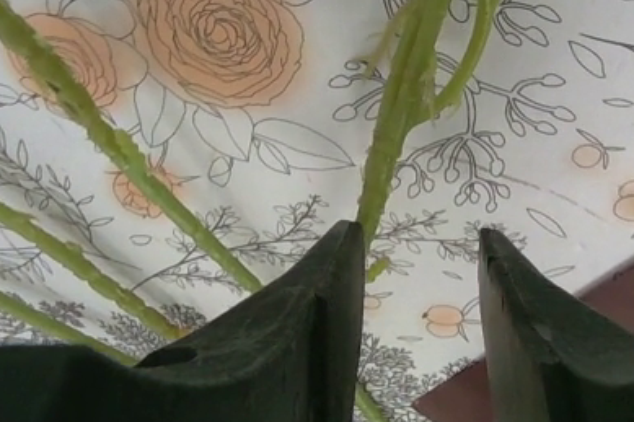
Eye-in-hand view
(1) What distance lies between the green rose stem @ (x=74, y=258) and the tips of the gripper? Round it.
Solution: about 4 in
